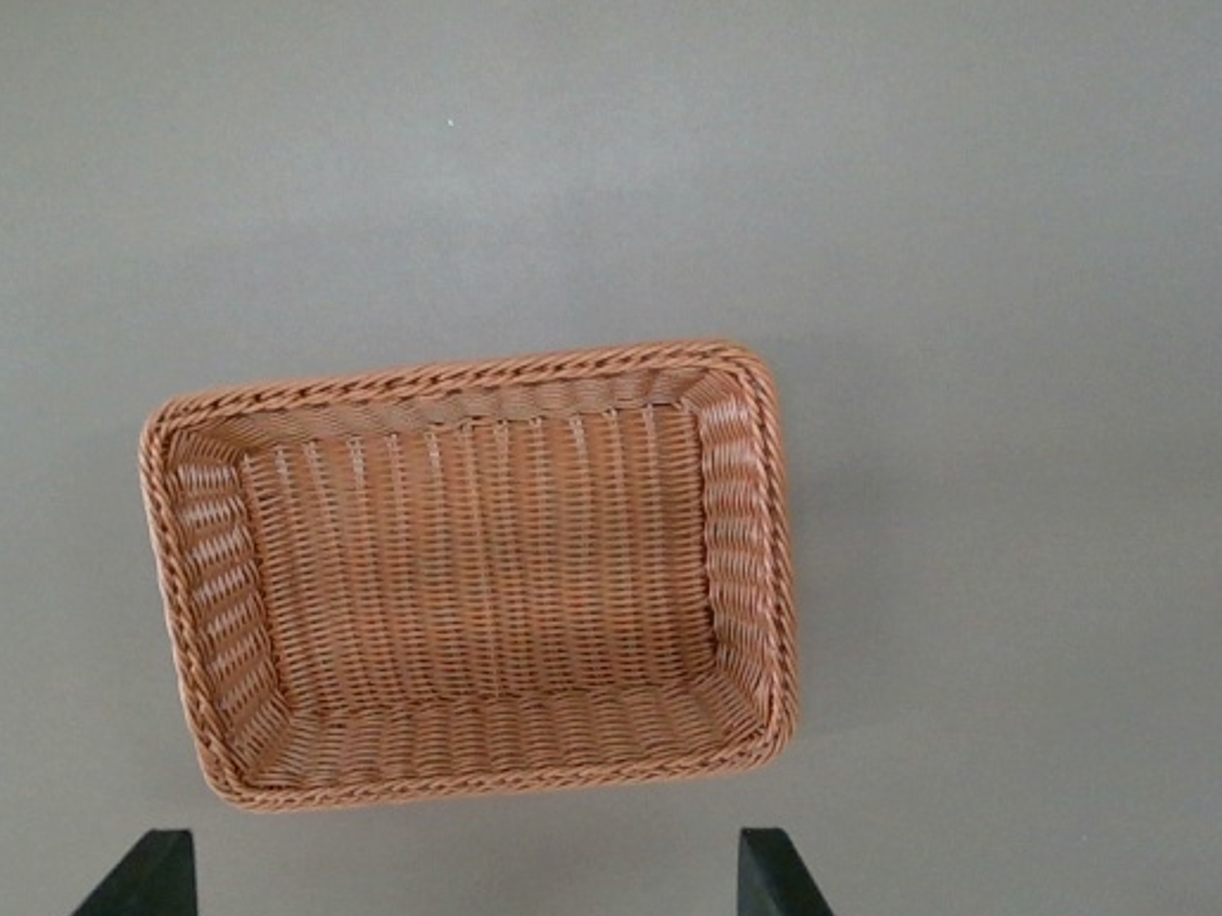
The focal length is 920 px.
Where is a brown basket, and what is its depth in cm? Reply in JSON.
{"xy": [489, 575], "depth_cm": 56.0}
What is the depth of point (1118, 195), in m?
0.517
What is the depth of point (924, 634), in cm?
56.4
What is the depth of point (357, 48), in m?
0.511
